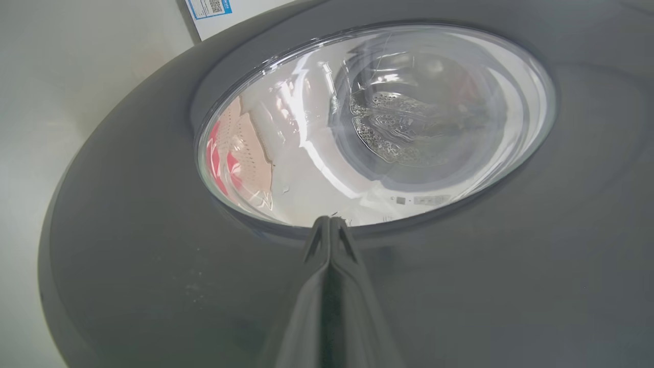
camera-to-point at (128, 32) distance ... 16.6 inches
distance camera to the point at (116, 29) ... 15.9 inches
